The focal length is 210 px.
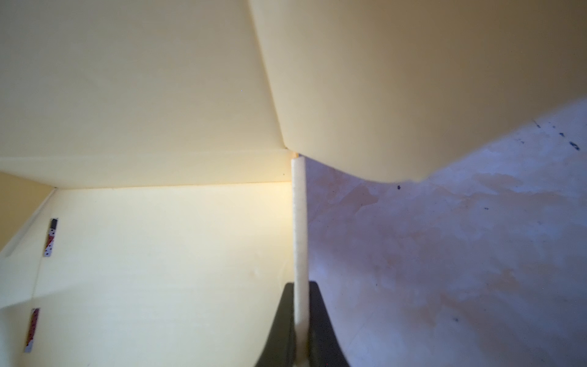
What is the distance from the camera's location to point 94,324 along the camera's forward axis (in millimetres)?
117

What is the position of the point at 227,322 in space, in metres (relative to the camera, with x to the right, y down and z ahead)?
(-0.037, 0.071, 0.108)

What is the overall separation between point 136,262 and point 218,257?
0.053 metres

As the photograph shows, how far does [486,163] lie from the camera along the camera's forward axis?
177 millimetres

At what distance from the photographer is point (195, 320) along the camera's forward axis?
0.111 metres

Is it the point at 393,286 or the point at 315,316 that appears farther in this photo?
the point at 393,286

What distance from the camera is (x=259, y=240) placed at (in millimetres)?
117

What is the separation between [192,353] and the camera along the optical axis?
0.351ft

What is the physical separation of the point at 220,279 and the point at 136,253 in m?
0.058

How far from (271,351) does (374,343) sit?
13.7 cm

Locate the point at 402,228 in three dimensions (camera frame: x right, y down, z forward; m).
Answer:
(0.096, 0.042, 0.187)

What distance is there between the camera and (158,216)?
0.130 m

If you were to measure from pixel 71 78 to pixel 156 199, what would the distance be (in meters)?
0.098

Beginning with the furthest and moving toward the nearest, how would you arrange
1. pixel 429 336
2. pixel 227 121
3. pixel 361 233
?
pixel 361 233 → pixel 429 336 → pixel 227 121

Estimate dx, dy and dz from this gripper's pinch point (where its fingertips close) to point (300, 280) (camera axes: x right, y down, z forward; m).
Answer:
(0.002, -0.017, -0.023)

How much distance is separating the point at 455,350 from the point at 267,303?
12.7 centimetres

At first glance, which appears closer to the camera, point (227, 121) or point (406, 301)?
point (227, 121)

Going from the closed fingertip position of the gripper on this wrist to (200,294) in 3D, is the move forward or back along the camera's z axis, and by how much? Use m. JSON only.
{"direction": "forward", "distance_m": 0.020}

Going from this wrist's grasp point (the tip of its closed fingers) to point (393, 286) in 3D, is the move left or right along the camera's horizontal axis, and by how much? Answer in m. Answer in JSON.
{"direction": "right", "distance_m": 0.080}

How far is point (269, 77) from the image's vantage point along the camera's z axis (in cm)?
4.6

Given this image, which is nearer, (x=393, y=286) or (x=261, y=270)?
(x=261, y=270)

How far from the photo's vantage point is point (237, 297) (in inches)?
4.35

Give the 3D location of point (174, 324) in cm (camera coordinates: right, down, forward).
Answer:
(-6.7, 7.5, 11.2)

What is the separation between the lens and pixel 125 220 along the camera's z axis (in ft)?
0.433

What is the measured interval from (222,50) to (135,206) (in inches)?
5.31

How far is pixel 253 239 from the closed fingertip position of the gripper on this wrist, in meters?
0.037

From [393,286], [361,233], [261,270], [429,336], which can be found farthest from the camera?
[361,233]
